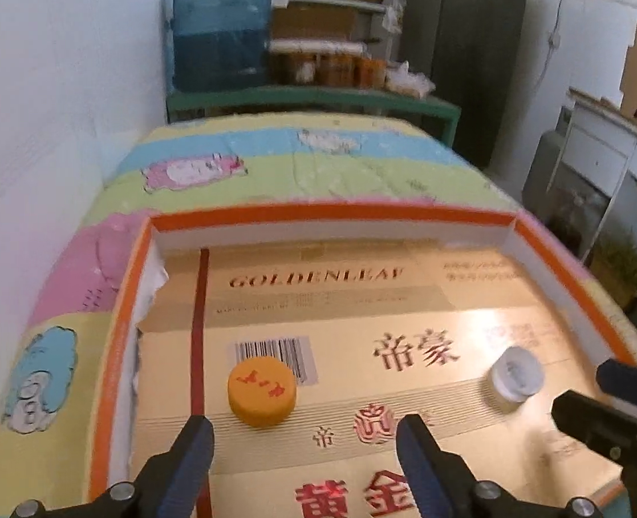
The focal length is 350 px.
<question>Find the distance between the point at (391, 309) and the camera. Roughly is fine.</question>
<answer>0.20 m</answer>
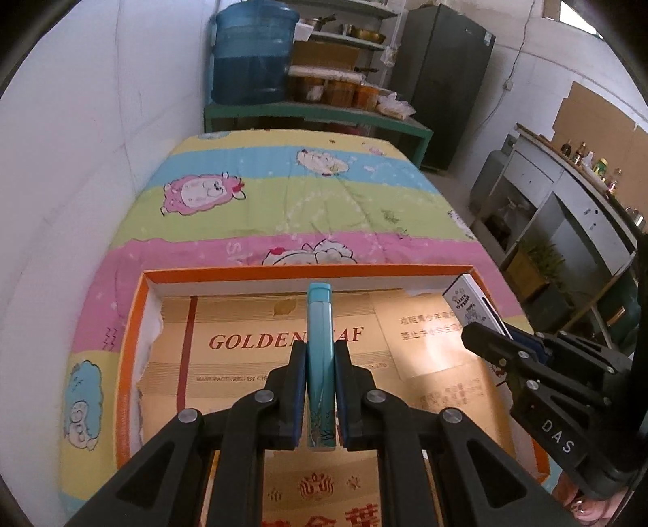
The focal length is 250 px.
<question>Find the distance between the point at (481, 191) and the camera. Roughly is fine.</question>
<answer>1.33 m</answer>
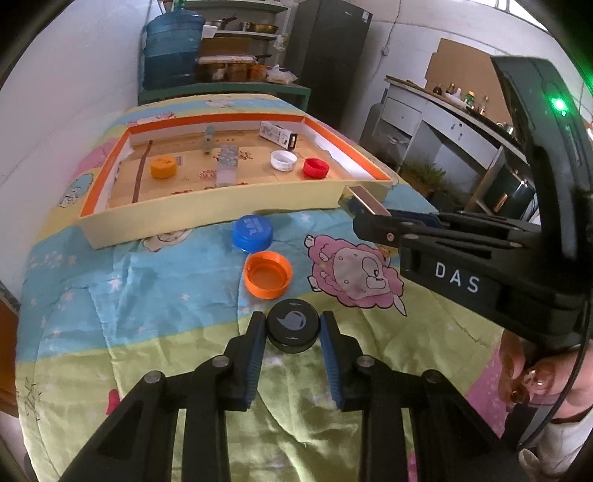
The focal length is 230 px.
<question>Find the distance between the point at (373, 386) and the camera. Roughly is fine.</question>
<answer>0.06 m</answer>
